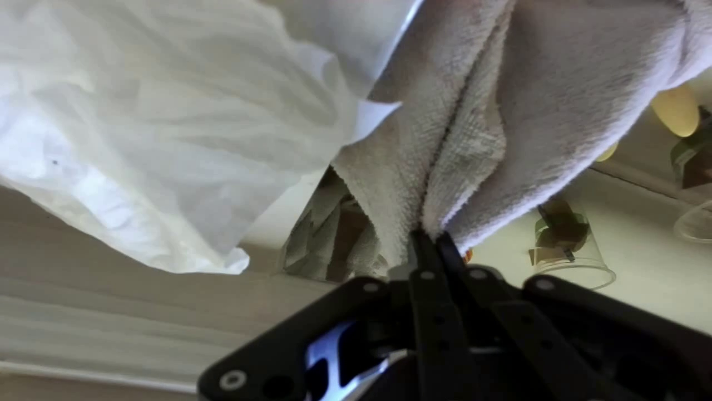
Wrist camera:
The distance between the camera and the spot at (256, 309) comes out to 23.3 cm.
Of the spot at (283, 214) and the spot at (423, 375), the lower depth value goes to the spot at (423, 375).
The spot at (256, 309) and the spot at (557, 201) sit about 40.4 cm from each other.
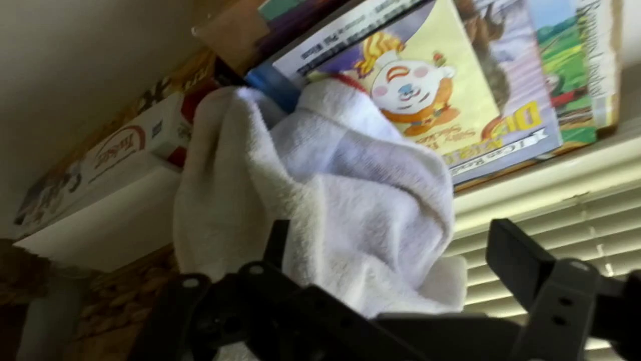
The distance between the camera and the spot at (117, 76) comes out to 33.2 cm.
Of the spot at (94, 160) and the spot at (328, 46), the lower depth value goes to the spot at (328, 46).
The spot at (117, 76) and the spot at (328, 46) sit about 21.1 cm from each other.
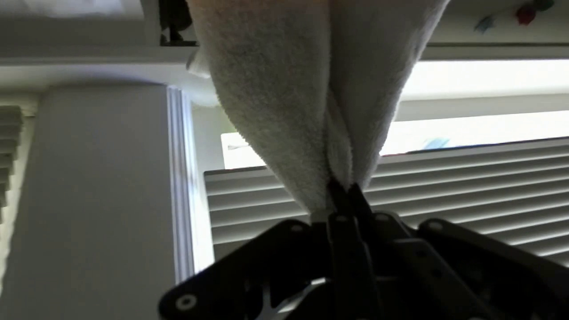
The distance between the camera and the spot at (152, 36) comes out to 43.9 cm.
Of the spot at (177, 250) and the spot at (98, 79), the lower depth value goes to the spot at (177, 250).
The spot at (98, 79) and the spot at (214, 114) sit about 15.0 cm from each other.
